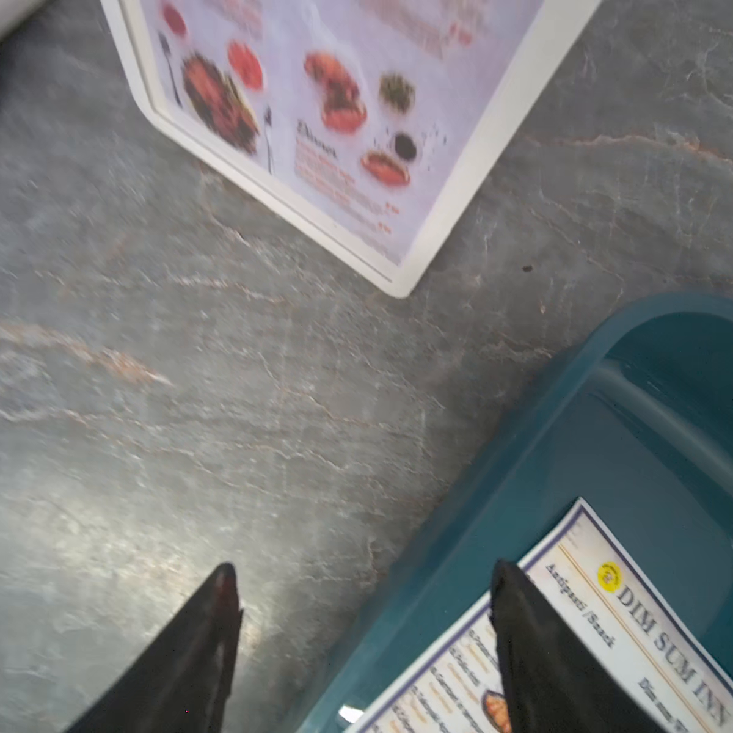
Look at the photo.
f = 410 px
the white DIM SUM INN menu @ (447, 693) distance along gripper axis:
0.047 meters
sideways and up-down TCP shift to the white DIM SUM INN menu @ (447, 693):
Right by 0.040 meters and down by 0.136 meters
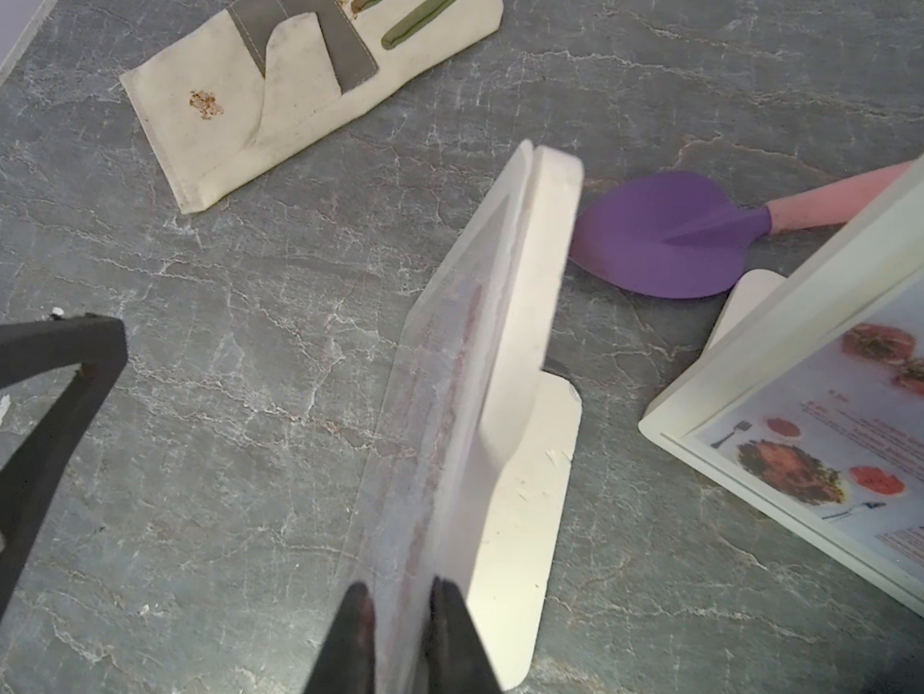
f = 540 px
the pale work glove @ (384, 1) distance along gripper axis:
0.361 meters
sideways and up-down TCP shift to the pale work glove @ (384, 1):
Left by 0.012 meters and up by 0.102 meters
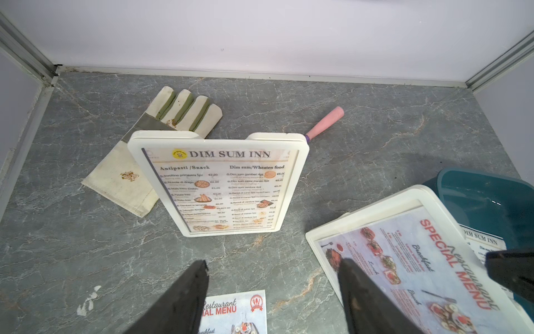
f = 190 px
the white DIM SUM INN menu @ (225, 187) distance along gripper axis:
0.128 meters
